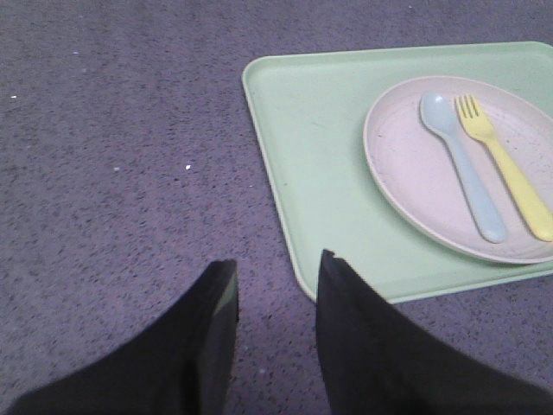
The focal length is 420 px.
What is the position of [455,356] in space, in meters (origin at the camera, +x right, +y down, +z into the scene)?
(0.029, 0.027, 0.070)

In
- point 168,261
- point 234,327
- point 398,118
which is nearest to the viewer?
point 234,327

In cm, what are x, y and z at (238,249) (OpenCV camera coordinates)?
(-2.9, 4.6, 31.7)

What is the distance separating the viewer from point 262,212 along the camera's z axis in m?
0.34

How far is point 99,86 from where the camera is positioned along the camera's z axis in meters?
0.40

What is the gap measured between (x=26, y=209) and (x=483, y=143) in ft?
1.29

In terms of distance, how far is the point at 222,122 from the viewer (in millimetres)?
389

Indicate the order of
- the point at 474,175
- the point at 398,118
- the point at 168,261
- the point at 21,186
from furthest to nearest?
the point at 398,118
the point at 474,175
the point at 21,186
the point at 168,261

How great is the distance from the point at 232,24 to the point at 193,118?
148 mm

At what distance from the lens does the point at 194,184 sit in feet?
1.14

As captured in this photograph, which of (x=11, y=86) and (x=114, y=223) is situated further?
(x=11, y=86)

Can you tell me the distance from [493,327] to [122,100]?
0.36m

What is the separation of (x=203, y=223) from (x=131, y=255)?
56 mm

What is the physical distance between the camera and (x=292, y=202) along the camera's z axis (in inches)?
13.55

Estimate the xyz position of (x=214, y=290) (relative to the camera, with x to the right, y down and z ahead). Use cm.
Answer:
(-1.4, 2.3, 9.7)

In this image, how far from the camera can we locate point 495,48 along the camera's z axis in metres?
0.49

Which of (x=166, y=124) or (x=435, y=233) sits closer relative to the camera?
(x=435, y=233)

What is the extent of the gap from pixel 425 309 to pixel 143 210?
8.75 inches

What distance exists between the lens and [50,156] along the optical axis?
346 millimetres

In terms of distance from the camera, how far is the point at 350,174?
0.37m

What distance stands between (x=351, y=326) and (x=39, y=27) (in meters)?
0.47

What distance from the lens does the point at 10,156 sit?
342 mm

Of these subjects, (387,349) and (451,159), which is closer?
(387,349)
